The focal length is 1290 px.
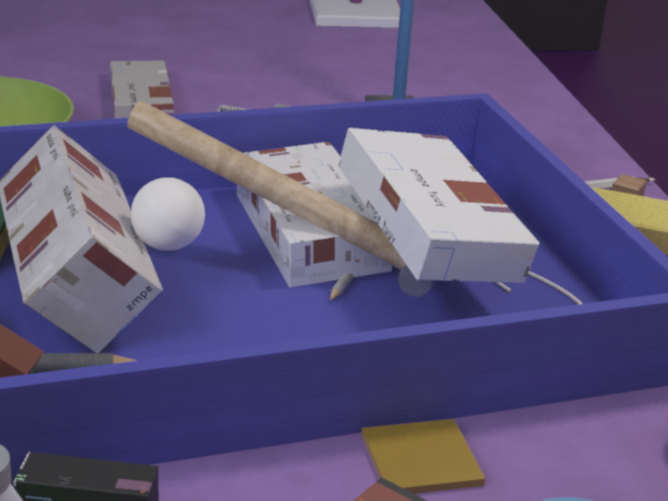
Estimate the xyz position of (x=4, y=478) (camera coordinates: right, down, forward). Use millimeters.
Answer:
(-157, 108, 614)

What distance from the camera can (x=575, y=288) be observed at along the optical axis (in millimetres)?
1077

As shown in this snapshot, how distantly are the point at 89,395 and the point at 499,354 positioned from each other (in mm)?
282

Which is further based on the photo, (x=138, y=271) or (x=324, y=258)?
(x=324, y=258)

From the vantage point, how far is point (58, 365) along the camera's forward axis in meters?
0.913

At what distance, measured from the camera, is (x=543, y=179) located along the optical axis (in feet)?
3.746

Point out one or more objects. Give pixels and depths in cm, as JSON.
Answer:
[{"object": "tile", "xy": [423, 456], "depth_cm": 85.9}, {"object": "ball", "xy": [167, 214], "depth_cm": 97.7}]

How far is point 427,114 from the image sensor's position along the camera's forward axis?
1240 mm

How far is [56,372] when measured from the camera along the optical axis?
2.629 feet

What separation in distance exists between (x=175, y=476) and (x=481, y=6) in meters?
1.079

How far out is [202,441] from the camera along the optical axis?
2.788 feet

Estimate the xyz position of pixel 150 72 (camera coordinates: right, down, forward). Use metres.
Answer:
(-0.200, -0.195, 1.408)

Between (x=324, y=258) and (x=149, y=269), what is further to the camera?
(x=324, y=258)

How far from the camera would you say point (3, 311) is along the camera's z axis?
0.995 meters

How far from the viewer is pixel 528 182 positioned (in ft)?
3.840

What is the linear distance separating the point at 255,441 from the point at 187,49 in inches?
30.63

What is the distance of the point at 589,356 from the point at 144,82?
0.653m
